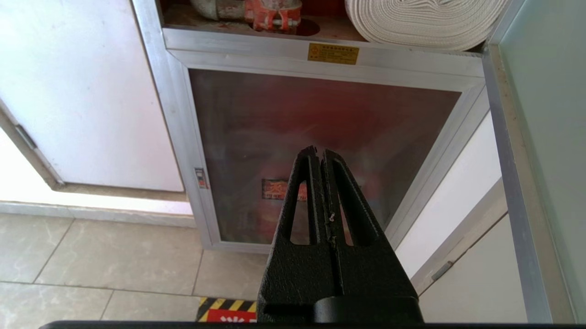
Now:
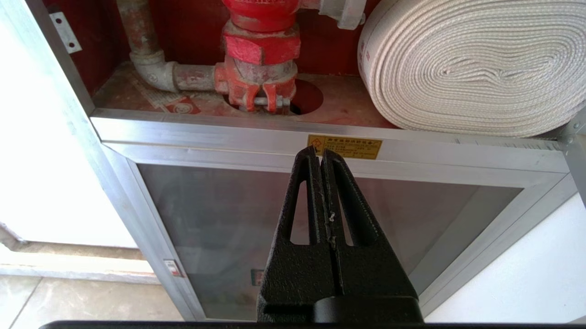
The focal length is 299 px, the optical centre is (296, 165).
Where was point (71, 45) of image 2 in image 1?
out of view
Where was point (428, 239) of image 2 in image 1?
[398, 146]
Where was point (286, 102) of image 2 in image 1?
[295, 23]
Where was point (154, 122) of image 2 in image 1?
[205, 32]
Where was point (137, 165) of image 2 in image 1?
[188, 70]
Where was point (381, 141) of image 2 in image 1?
[358, 49]
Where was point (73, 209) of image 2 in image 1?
[110, 147]
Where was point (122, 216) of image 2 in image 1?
[168, 121]
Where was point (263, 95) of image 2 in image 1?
[279, 17]
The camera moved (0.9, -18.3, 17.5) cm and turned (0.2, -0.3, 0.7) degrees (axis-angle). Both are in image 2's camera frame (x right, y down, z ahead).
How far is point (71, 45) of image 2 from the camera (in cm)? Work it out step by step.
Same point in image 1: out of view, so can't triangulate
Depth by eye ≈ 31.9 cm
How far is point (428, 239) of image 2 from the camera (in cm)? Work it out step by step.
Same point in image 1: (398, 146)
Lens distortion: small
Without the rotation = (398, 146) rotated by (-0.2, 0.3, -0.7) degrees = (399, 146)
Disparity in y = 146 − 239 = -93 px
Pixels from centre = 146 − 165 = -19 px
Depth = (focal length × move down − pixels from centre × move ahead) ÷ disparity = (299 × (-18.3) − (-19) × 17.5) ÷ (-93) = (-5471.7 − (-332.5)) ÷ (-93) = -5139.2 ÷ (-93) = 55.3 cm
